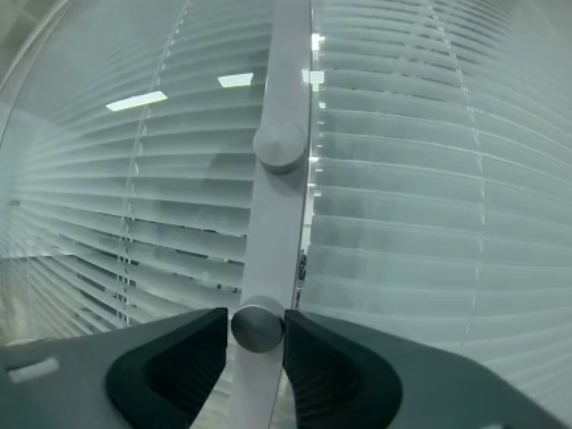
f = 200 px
Tell me how wide the small round grey knob at (279, 145) is. Give it in meters. That'd be about 0.029 metres.
How far does the camera sit from the white vertical frame post at (274, 242)? Give it in meters. Around 0.115 metres.
Estimate the true distance between the white vertical frame post at (274, 242) and the small round grey knob at (279, 145). Give it in meters. About 0.054 metres apart.
